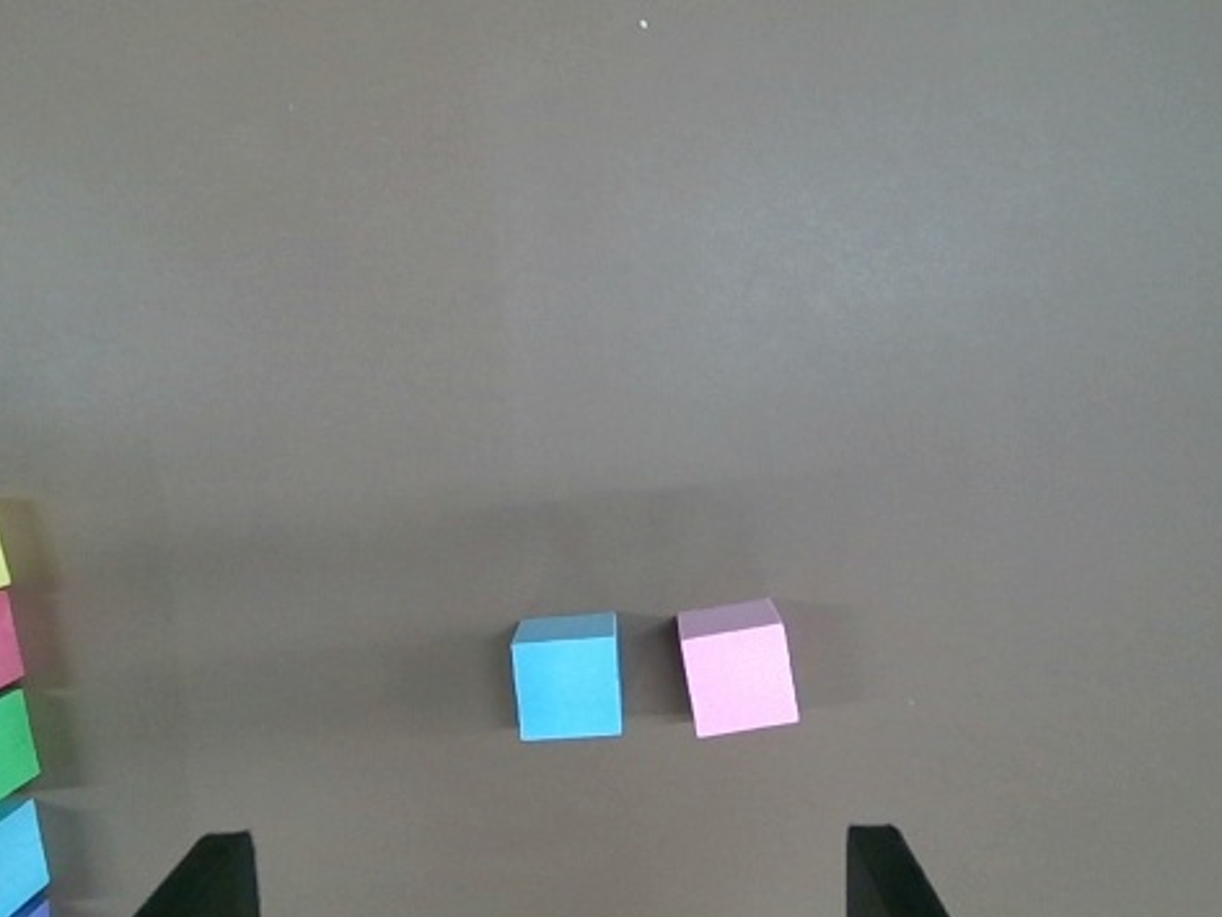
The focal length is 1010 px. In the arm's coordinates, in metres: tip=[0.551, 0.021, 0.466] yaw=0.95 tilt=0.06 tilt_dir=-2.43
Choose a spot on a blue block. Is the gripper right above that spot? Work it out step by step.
Blue block: pixel (565, 656)
Going straight down, the gripper lands at: (640, 499)
Offset right in the picture ≈ -0.043 m
Offset up in the picture ≈ -0.086 m
Picture right, in the arm's axes = (cos(yaw), sin(yaw)) = (cos(0.95), sin(0.95)) = (0.582, 0.813)
Picture up, in the arm's axes = (-sin(yaw), cos(yaw)) = (-0.813, 0.582)
Move = offset right × picture right + offset up × picture up = -0.043 × (0.582, 0.813) + (-0.086) × (-0.813, 0.582) = (0.045, -0.085) m
New position = tip + move = (0.551, 0.021) + (0.045, -0.085) = (0.596, -0.064) m
Distance to move = √(0.045² + (-0.085)²) = 0.096 m
Lined up (within 0.02 m)? 0.096 ≥ 0.02, so no
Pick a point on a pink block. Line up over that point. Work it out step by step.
Pink block: pixel (736, 659)
Going straight down, the gripper lands at: (640, 499)
Offset right in the picture ≈ 0.056 m
Offset up in the picture ≈ -0.088 m
Picture right, in the arm's axes = (cos(yaw), sin(yaw)) = (cos(0.95), sin(0.95)) = (0.582, 0.813)
Picture up, in the arm's axes = (-sin(yaw), cos(yaw)) = (-0.813, 0.582)
Move = offset right × picture right + offset up × picture up = 0.056 × (0.582, 0.813) + (-0.088) × (-0.813, 0.582) = (0.104, -0.006) m
New position = tip + move = (0.551, 0.021) + (0.104, -0.006) = (0.655, 0.015) m
Distance to move = √(0.104² + (-0.006)²) = 0.104 m
Lined up already (within 0.02 m)? 0.104 ≥ 0.02, so no
